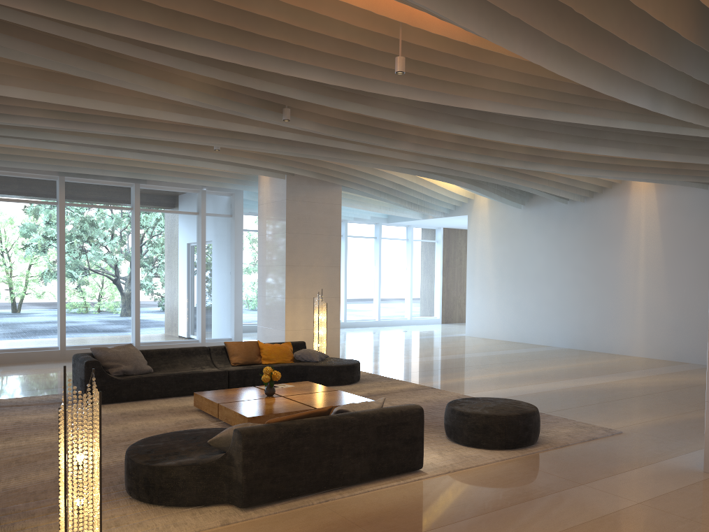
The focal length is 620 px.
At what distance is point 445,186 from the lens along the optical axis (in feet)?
51.2

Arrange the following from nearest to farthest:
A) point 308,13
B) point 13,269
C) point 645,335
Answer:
point 308,13 < point 13,269 < point 645,335

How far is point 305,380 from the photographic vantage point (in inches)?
367

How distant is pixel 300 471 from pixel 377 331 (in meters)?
14.7

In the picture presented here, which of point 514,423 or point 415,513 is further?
point 514,423

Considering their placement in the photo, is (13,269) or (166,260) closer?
(13,269)

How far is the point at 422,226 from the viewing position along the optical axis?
22.2 metres

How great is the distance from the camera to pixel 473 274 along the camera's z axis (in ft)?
57.9

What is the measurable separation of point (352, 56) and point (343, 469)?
3.64m

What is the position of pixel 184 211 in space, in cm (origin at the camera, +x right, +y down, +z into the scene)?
(-362, -116, 1351)

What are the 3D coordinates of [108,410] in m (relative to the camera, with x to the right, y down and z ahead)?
(-3.00, 1.76, 7.58)

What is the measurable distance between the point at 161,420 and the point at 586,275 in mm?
10840

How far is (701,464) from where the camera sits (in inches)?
216

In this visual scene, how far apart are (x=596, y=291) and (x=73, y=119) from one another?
1136 cm

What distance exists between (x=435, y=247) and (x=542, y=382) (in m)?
13.0

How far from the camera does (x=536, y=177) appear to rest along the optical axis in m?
12.3

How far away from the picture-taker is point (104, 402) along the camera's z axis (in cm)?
787

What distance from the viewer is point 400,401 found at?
8.20m

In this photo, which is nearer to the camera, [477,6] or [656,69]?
[477,6]

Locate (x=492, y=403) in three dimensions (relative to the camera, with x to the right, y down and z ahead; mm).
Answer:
(1448, 1436, 6385)

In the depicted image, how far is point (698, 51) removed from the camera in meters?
6.10

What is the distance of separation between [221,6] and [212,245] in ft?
30.3

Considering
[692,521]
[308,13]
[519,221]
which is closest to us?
[692,521]
